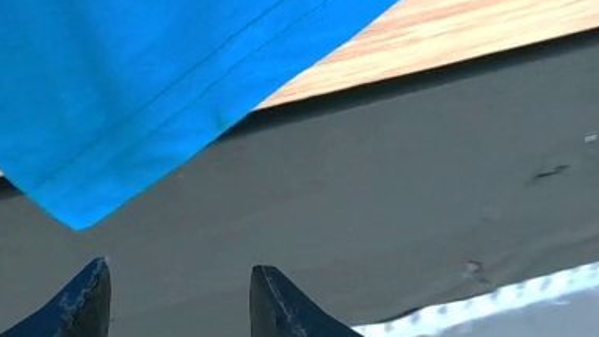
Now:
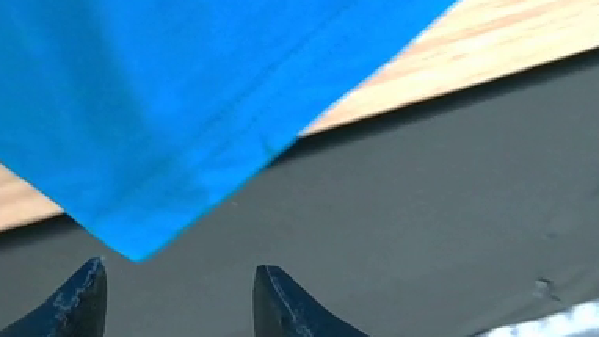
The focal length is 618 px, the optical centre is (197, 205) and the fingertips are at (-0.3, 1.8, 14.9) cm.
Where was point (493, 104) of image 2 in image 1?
[443, 89]
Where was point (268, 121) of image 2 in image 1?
[223, 94]
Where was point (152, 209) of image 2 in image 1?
[98, 178]
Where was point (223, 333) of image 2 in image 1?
[161, 303]
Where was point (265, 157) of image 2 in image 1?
[218, 130]
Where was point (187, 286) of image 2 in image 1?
[129, 257]
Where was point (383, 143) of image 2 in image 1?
[334, 122]
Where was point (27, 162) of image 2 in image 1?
out of view
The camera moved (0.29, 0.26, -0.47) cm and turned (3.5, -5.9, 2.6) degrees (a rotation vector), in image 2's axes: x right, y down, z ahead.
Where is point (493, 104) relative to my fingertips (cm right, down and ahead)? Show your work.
Match in image 1: (443, 89)
Lens distortion: small
With the camera's turn undone = (443, 89) rotated by (-3.5, 5.9, -2.6) degrees = (512, 110)
Shift in x = 512 - 493 = 19 px
Pixels from centre = 512 - 197 = 315 px
Depth = (focal length × move right - pixels from centre × move ahead) / shift = (618 × 0.29 - 315 × (-0.47)) / 19 = (179.22 - (-148.05)) / 19 = 327.27 / 19 = 17.2 cm
Right of the camera = (x - centre x) × depth / focal length = (493 - 197) × 17.2 / 618 = 8.2 cm
Down from the camera = (y - centre y) × depth / focal length = (104 - 205) × 17.2 / 618 = -2.8 cm
Offset = (right, down, depth) - fingertips = (8.2, -2.8, 17.2) - (-0.3, 1.8, 14.9) = (8.5, -4.6, 2.3) cm
If I closed now, would that point be between the fingertips? no
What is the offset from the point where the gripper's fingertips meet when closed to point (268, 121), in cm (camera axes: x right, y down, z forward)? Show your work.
Match in image 1: (223, 94)
Lens distortion: small
With the camera's turn undone = (223, 94) rotated by (-3.5, 5.9, -2.6) degrees = (282, 129)
Shift in x = 282 - 268 = 14 px
Pixels from centre = 282 - 197 = 85 px
Depth = (focal length × move right - pixels from centre × move ahead) / shift = (618 × 0.29 - 85 × (-0.47)) / 14 = (179.22 - (-39.95)) / 14 = 219.17 / 14 = 15.7 cm
Right of the camera = (x - centre x) × depth / focal length = (268 - 197) × 15.7 / 618 = 1.8 cm
Down from the camera = (y - centre y) × depth / focal length = (121 - 205) × 15.7 / 618 = -2.1 cm
Offset = (right, down, depth) - fingertips = (1.8, -2.1, 15.7) - (-0.3, 1.8, 14.9) = (2.1, -3.9, 0.8) cm
If I closed now, would that point be between the fingertips? no
